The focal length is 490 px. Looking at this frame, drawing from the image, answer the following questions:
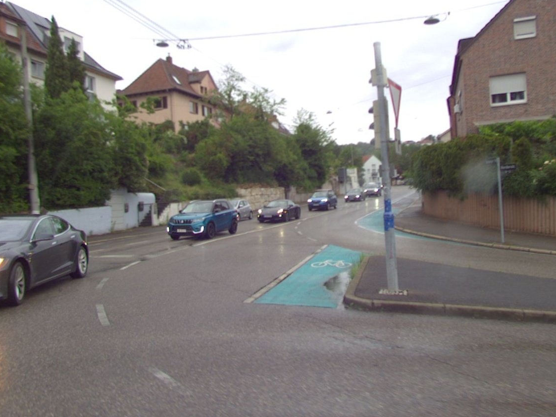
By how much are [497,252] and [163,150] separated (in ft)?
105

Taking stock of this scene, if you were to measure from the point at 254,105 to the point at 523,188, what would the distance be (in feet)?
121

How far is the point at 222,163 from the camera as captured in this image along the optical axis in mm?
40623

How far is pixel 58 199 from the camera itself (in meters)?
23.0

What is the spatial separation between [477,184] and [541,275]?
1103 cm

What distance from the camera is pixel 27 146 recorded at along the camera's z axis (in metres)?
20.8

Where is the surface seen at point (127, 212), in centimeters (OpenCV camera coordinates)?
(-936, 23, 3057)

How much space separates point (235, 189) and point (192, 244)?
26944mm

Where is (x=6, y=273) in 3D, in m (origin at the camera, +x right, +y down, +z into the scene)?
(-4.39, 1.01, 7.92)

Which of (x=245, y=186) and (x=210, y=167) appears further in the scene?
(x=245, y=186)

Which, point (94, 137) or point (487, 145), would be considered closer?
point (487, 145)

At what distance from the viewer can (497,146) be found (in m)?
21.8

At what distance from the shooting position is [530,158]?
20.5m

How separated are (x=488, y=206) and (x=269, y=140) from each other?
3154 cm

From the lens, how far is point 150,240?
2740 cm

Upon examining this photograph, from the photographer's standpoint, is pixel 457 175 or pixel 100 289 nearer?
pixel 100 289

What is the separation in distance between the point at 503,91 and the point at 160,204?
2279cm

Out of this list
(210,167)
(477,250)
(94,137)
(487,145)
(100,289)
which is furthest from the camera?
(210,167)

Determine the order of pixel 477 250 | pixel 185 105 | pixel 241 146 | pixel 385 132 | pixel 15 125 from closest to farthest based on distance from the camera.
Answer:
pixel 385 132
pixel 477 250
pixel 15 125
pixel 241 146
pixel 185 105

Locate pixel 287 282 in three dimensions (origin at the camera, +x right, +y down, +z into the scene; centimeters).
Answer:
(21, 160, 1114)

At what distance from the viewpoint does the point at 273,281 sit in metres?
11.2

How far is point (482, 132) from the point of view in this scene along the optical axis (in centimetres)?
2489

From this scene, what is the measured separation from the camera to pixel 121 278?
12188mm
